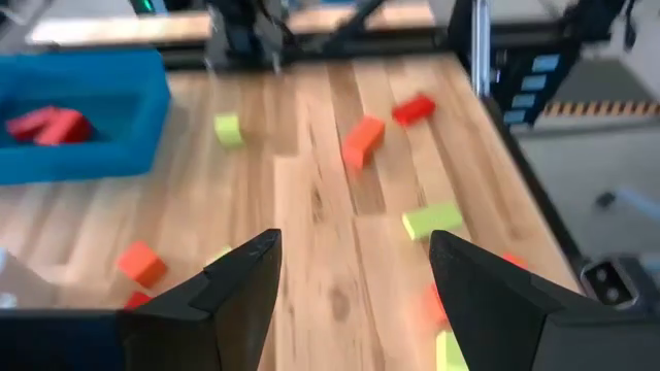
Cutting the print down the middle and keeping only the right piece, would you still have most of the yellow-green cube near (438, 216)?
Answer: yes
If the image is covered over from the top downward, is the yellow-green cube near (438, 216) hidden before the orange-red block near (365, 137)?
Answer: no
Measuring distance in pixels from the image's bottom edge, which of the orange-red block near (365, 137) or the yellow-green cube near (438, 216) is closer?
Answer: the yellow-green cube
